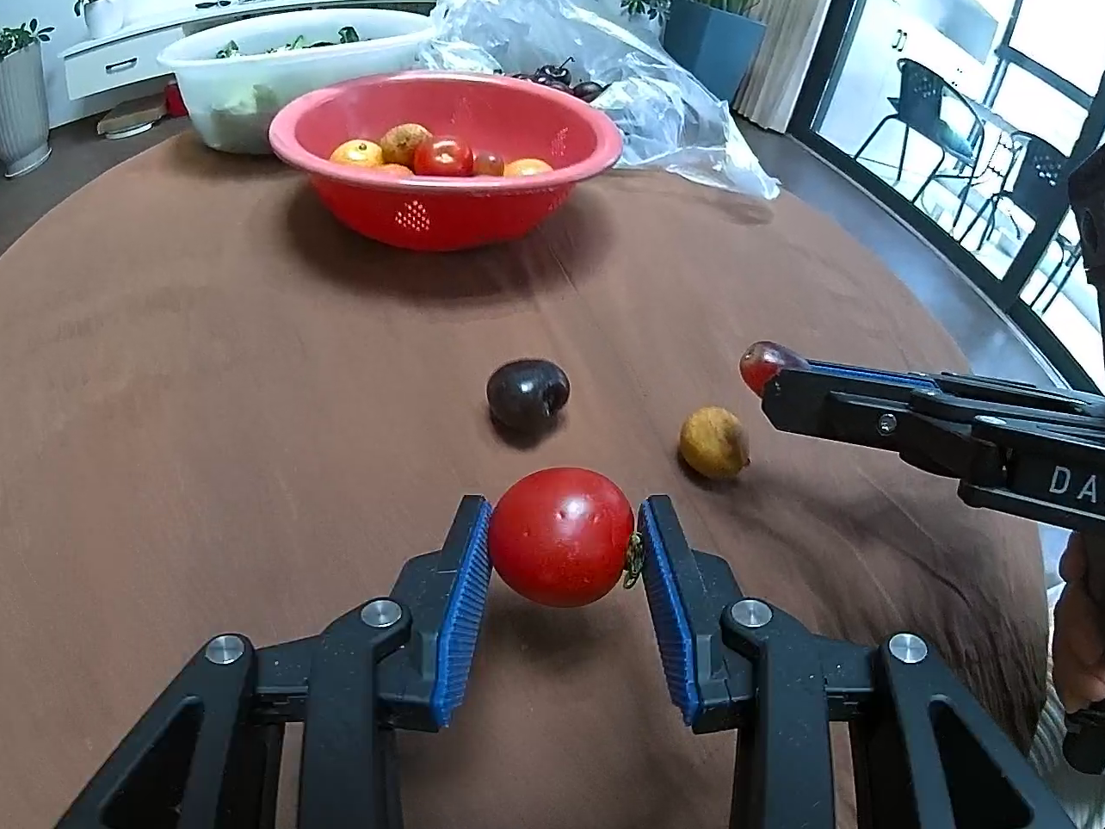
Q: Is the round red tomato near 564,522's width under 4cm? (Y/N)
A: Y
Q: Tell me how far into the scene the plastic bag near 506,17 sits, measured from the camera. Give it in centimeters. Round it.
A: The depth is 36cm.
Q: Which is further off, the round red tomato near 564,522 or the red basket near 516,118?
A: The red basket is the more distant one.
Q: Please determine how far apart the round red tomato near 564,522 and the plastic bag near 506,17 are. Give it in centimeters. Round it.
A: About 41cm apart.
